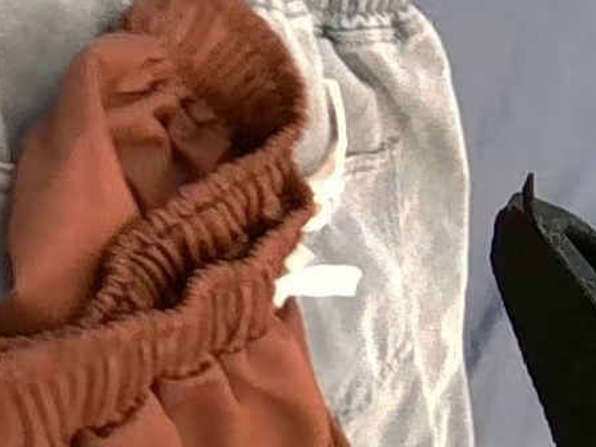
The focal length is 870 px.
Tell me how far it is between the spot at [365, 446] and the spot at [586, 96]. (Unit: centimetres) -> 35.3
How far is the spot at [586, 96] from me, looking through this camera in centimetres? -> 70.2
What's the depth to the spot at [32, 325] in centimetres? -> 23.9
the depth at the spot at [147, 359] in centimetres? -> 25.3
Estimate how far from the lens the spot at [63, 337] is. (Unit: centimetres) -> 23.3
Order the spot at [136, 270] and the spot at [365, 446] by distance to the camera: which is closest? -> spot at [136, 270]
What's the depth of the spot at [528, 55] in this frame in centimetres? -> 63.0
